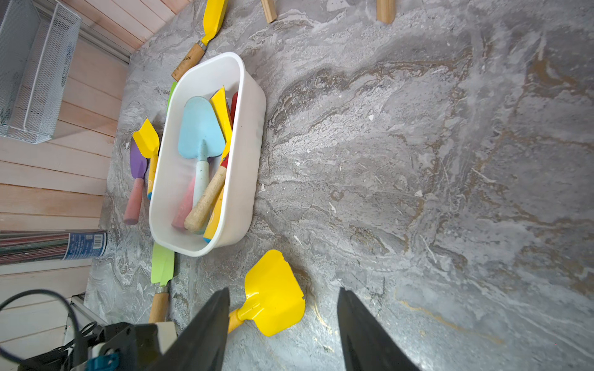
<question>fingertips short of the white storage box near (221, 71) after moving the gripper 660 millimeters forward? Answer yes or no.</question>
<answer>no</answer>
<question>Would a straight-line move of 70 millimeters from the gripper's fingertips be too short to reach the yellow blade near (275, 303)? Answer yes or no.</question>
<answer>yes</answer>
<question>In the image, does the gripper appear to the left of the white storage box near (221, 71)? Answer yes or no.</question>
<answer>no</answer>
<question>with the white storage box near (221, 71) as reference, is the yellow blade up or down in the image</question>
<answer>down</answer>
